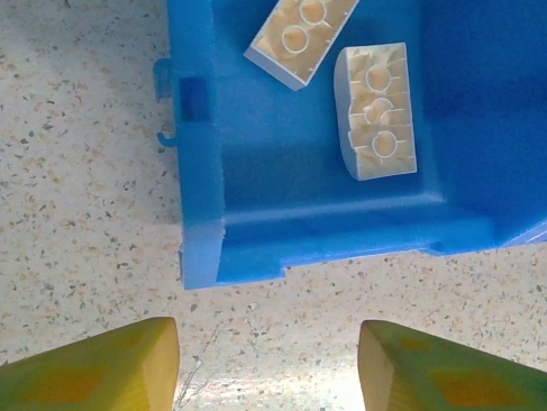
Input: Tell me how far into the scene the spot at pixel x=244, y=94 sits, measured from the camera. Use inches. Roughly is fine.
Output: 9 in
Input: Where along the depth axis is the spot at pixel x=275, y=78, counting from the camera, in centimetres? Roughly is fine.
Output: 22 cm
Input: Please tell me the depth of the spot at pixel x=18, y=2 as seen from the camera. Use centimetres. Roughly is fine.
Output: 19 cm
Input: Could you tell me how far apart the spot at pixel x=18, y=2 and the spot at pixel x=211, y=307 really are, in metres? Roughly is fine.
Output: 0.17 m
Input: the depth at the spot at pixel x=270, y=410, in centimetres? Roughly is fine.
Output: 24 cm
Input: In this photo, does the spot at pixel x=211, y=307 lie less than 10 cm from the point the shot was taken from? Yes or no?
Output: No
